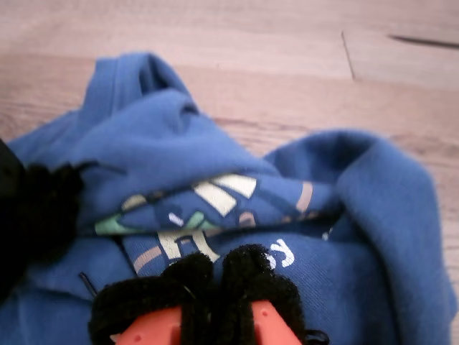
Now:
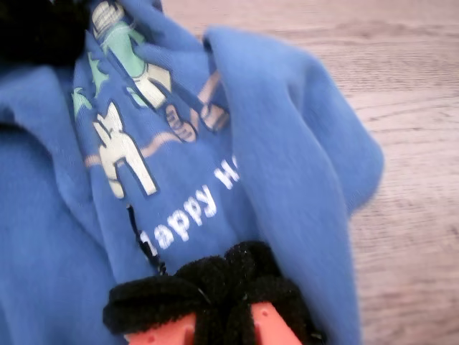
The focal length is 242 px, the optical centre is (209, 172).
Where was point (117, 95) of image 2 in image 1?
hidden
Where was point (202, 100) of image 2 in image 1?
hidden
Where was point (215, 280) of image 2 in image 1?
on the gripper
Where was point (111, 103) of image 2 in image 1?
hidden
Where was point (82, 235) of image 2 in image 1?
out of view
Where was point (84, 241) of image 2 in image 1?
out of view
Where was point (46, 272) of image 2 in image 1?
out of view
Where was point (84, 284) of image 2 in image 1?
out of view
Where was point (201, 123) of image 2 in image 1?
hidden
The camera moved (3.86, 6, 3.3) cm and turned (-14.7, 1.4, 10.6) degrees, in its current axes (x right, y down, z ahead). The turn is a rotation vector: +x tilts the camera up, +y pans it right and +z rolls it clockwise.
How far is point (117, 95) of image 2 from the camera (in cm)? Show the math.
Match in image 1: hidden, so can't triangulate
Depth ~ 12.5 cm
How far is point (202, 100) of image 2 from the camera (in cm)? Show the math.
Match in image 1: hidden, so can't triangulate
Depth ~ 11.6 cm
